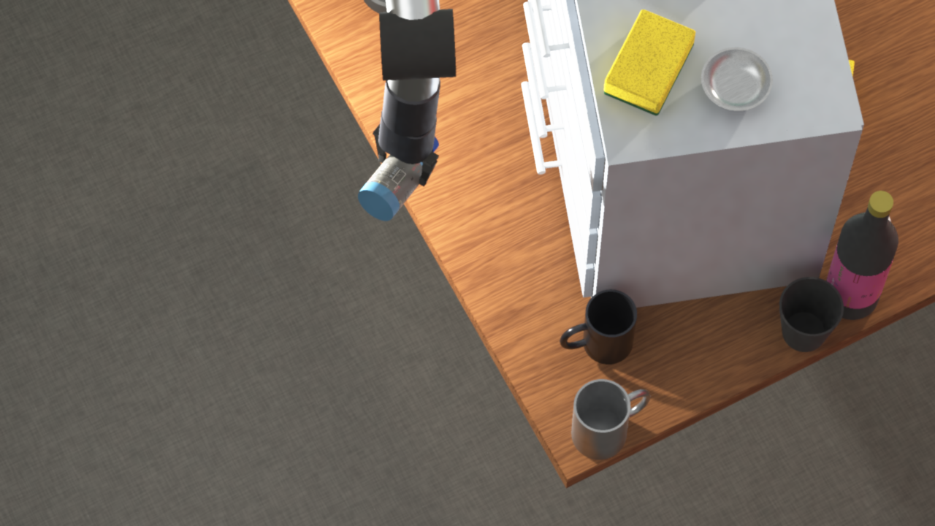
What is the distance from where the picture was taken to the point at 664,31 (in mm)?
3197

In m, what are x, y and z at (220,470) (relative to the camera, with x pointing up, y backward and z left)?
(-0.350, -4.433, 0.418)

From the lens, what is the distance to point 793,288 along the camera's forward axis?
11.541ft

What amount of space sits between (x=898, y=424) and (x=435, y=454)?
0.79 metres

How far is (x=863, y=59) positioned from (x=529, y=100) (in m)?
0.49

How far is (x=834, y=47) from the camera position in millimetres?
3225

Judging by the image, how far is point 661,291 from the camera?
3.55m

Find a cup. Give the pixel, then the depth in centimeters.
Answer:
(809,313), 358.1 centimeters

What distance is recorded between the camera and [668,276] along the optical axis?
3508 mm

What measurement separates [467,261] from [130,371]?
1075mm

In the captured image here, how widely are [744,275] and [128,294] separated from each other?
140.2 cm

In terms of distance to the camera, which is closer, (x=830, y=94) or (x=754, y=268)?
(x=830, y=94)

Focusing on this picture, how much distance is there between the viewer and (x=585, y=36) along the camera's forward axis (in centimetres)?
323.3

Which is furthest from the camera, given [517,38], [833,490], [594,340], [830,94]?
[833,490]

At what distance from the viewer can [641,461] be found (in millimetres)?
4435

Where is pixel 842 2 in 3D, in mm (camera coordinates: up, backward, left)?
(375, -3780, -540)

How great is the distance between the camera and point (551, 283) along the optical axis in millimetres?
3606

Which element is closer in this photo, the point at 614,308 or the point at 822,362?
the point at 614,308
